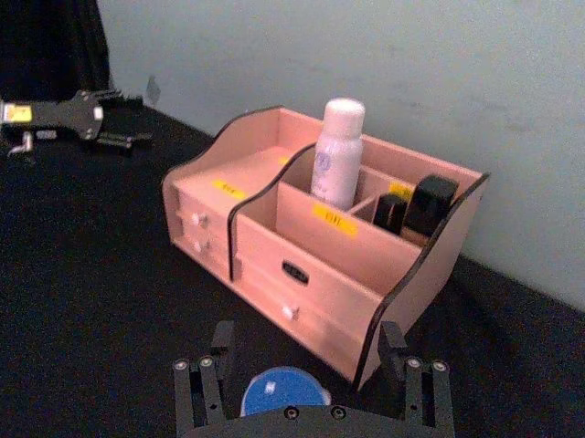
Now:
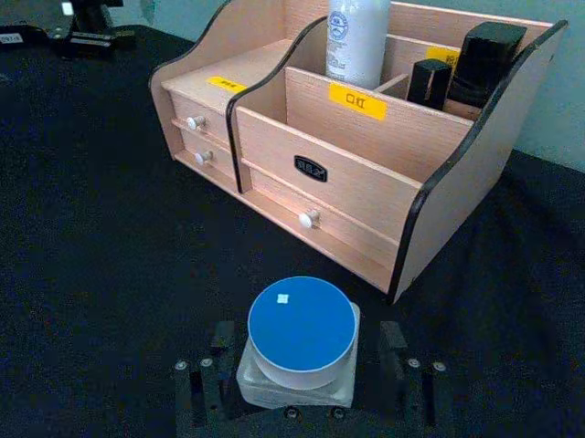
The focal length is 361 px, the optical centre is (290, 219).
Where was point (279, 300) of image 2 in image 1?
[267, 389]
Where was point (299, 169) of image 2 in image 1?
[285, 271]
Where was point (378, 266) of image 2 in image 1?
[346, 357]
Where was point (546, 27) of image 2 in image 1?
[474, 179]
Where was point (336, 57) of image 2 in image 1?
[320, 183]
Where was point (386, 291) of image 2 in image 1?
[352, 379]
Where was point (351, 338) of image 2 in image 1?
hidden
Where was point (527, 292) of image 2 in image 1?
[465, 386]
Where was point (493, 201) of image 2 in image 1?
[441, 302]
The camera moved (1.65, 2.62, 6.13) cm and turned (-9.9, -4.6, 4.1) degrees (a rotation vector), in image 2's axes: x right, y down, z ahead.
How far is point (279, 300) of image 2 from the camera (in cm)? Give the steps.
Same point in image 1: (267, 389)
Lens distortion: small
Without the rotation = (267, 389) rotated by (9.9, 4.6, -4.1) degrees = (306, 318)
Shift in x = 306 - 279 = 27 px
Pixels from centre = 306 - 290 = 16 px
Depth = (focal length * move right - pixels from centre * move ahead) / shift = (361 * 1.65 - 16 * 6.13) / 27 = (595.65 - 98.08) / 27 = 497.57 / 27 = 18.4 cm
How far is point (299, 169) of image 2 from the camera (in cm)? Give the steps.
Same point in image 1: (285, 271)
Lens distortion: small
Without the rotation = (285, 271) rotated by (9.9, 4.6, -4.1) degrees = (315, 208)
Shift in y = 208 - 169 = 39 px
Pixels from centre = 208 - 219 = -11 px
Depth = (focal length * move down - pixels from centre * move ahead) / shift = (361 * 2.62 - (-11) * 6.13) / 39 = (945.82 - (-67.43)) / 39 = 1013.25 / 39 = 26.0 cm
